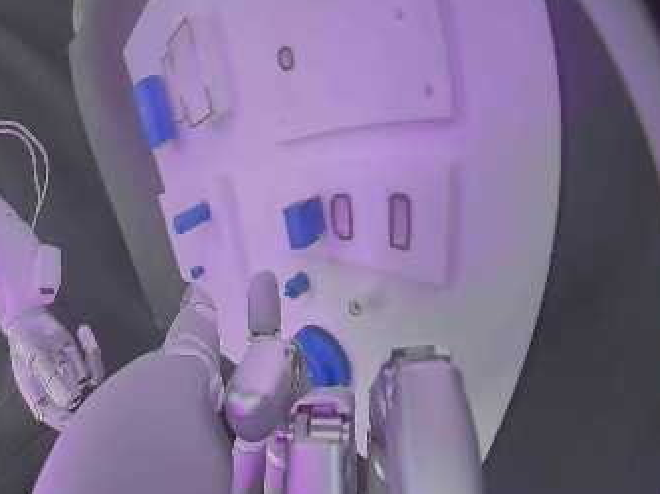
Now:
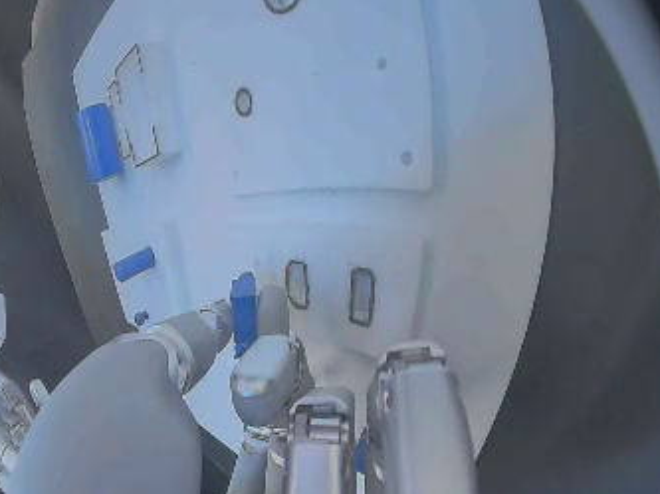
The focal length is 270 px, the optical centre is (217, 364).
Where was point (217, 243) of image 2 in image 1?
[268, 188]
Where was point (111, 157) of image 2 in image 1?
[167, 122]
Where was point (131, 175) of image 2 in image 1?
[187, 136]
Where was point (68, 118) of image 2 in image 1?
[121, 91]
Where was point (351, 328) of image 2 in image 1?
[393, 253]
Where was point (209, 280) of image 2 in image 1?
[262, 225]
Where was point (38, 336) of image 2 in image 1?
[95, 305]
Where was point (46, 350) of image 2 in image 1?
[102, 318]
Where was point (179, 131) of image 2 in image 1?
[229, 91]
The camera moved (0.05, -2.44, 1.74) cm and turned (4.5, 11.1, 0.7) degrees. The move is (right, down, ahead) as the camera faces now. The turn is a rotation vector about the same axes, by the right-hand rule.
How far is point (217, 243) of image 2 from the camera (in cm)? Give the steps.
Match in image 1: (268, 188)
Lens distortion: too large to triangulate
Estimated depth ≈ 18.4 cm
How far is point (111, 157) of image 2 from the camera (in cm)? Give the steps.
Match in image 1: (167, 122)
Lens distortion: too large to triangulate
Estimated depth ≈ 22.0 cm
